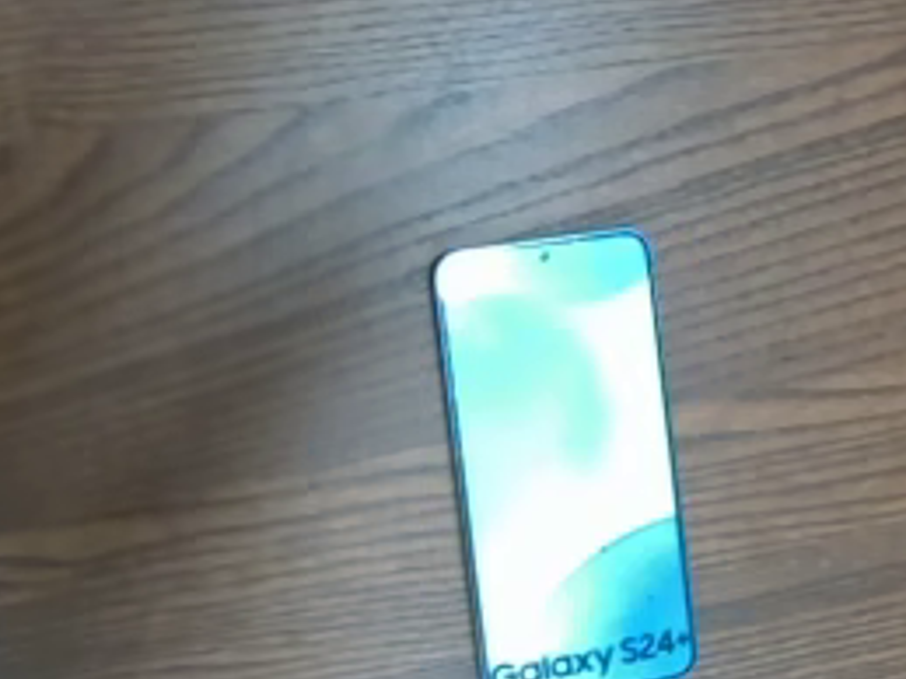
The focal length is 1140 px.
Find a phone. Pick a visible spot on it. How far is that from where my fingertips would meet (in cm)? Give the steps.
Where the fingertips would meet: pixel (522, 580), depth: about 9.5 cm
Phone: pixel (575, 537), depth: about 39.0 cm
Forward = object depth - fingertip depth = 39.0 - 9.5 = 29.5 cm
Right of the fingertips: about 1.5 cm
Down from the fingertips: about 8.9 cm
Total distance = sqrt(forward^2 + right^2 + down^2) = sqrt(29.5^2 + 1.5^2 + 8.9^2) = 30.8 cm
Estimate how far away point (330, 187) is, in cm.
38.2
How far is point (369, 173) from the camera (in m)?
0.385
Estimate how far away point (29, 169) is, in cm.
36.3
